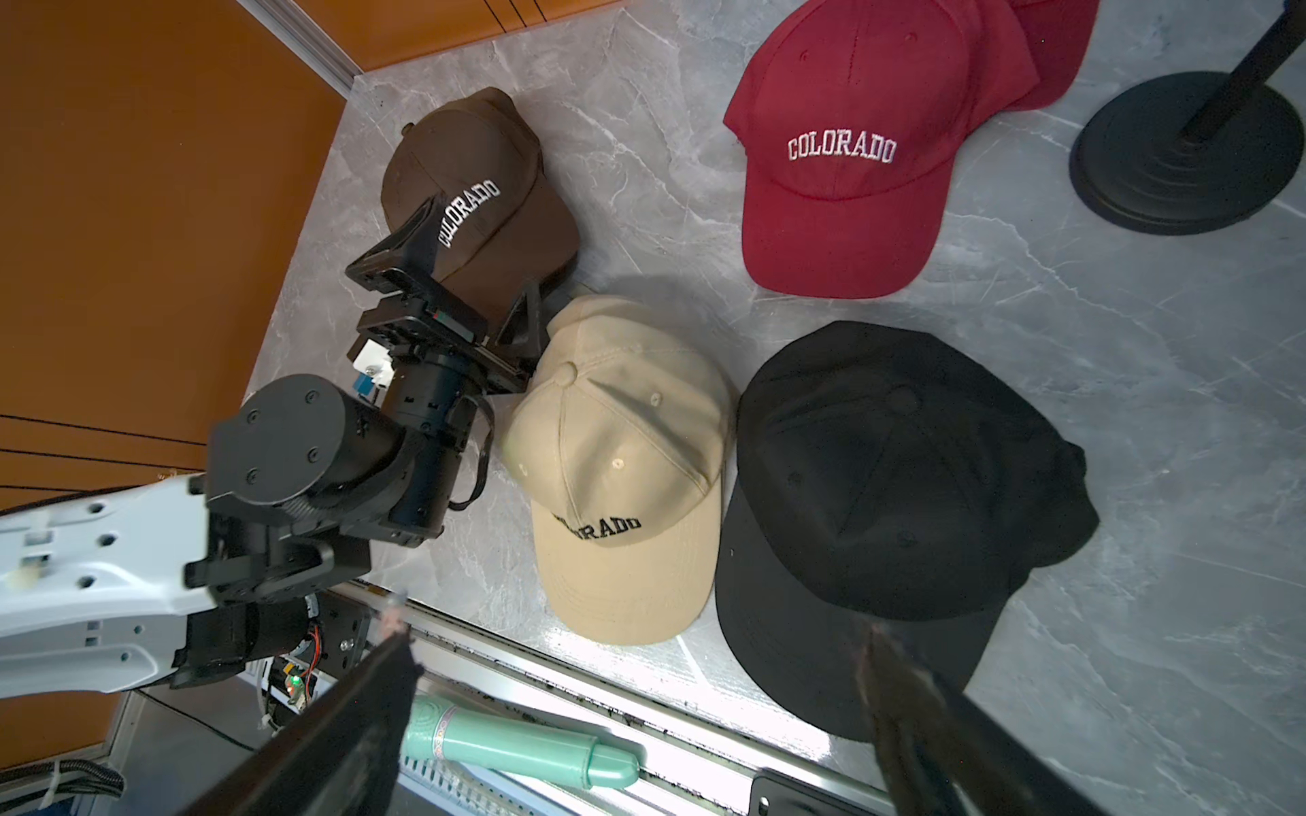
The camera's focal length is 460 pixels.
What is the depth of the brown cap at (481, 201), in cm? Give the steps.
Actual size ≈ 22.9 cm
Edges: (417, 122), (548, 283)
Size in the image = √((548 − 417)² + (283 − 122)²) = 208 px
Distance = focal length × actual size / size in the image = 460 × 22.9 / 208 = 50.6 cm
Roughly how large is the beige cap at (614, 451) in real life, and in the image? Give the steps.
Actual size ≈ 27.2 cm
Edges: (595, 640), (631, 301)
Size in the image = √((631 − 595)² + (640 − 301)²) = 341 px
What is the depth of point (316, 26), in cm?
74.4
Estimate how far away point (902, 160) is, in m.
0.348
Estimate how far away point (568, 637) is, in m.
0.410
